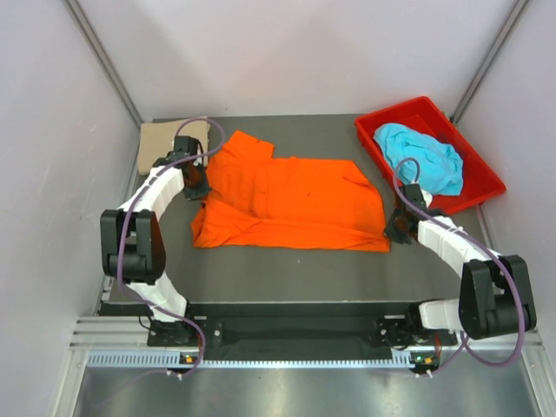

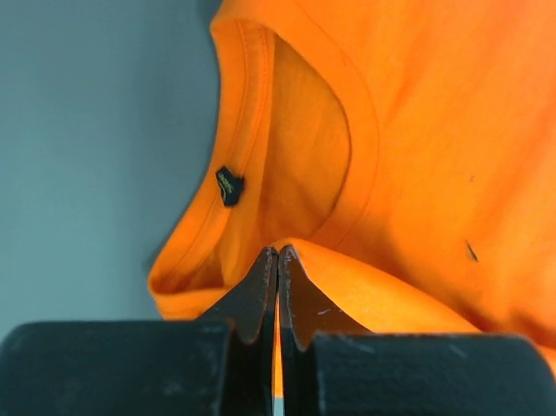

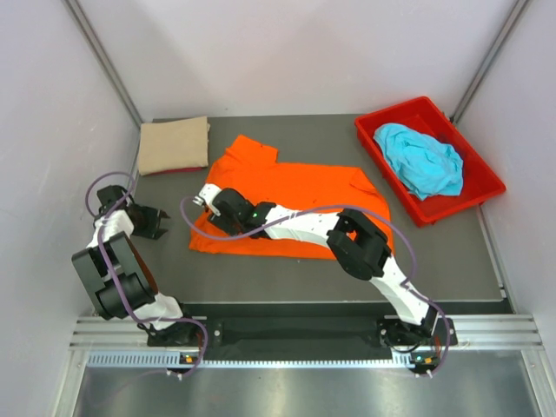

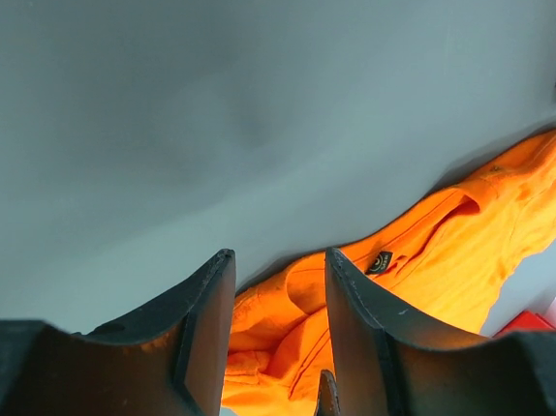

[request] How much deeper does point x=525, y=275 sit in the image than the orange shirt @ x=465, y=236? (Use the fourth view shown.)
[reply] Depth-wise, point x=525, y=275 exceeds the orange shirt @ x=465, y=236 by 20.4cm.
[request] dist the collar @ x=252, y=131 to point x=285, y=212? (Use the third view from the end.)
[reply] As the crow flies, the collar @ x=252, y=131 to point x=285, y=212 is 5.3cm.
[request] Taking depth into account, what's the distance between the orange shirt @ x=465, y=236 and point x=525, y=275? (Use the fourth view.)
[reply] Taking depth into account, the orange shirt @ x=465, y=236 and point x=525, y=275 are 28.5cm apart.
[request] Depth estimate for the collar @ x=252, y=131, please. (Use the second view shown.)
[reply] The distance between the lens and the collar @ x=252, y=131 is 18.5cm.
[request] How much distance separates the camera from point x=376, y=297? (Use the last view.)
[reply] Point x=376, y=297 has a depth from the camera of 9.4cm.
